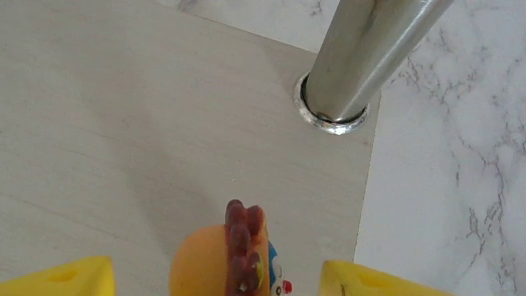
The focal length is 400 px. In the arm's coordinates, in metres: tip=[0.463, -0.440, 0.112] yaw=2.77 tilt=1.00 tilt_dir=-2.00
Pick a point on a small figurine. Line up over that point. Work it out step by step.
Small figurine: pixel (228, 287)
Where the gripper would land: (218, 280)
Offset right in the image ≈ 0.001 m
Offset up in the image ≈ -0.004 m
Image right, in the arm's axes = (cos(yaw), sin(yaw)) = (cos(2.77), sin(2.77)) = (-0.932, 0.363)
Image up, in the arm's axes = (-sin(yaw), cos(yaw)) = (-0.363, -0.932)
Move = offset right × image right + offset up × image up = 0.001 × (-0.932, 0.363) + (-0.004) × (-0.363, -0.932) = (0.001, 0.004) m
Goal = tip + move = (0.463, -0.440) + (0.001, 0.004) = (0.464, -0.436) m
Length of the move = √(0.001² + 0.004²) = 0.004 m
Lined up already (within 0.02 m)? 0.004 < 0.02, so yes
